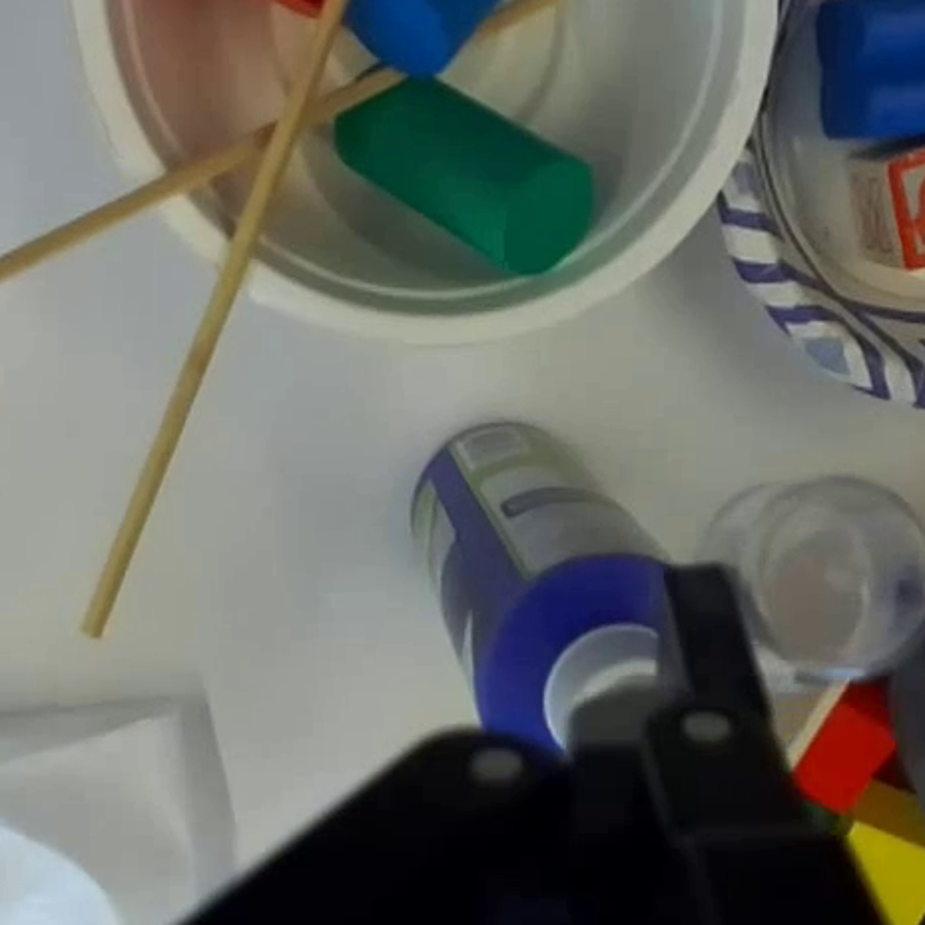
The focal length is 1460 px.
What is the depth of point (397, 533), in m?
0.413
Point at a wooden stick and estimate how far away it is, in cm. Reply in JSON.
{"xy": [186, 178], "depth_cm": 31.8}
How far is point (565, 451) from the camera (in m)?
0.418
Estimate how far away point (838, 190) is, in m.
0.413
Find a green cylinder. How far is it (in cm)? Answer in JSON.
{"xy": [461, 164], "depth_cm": 33.7}
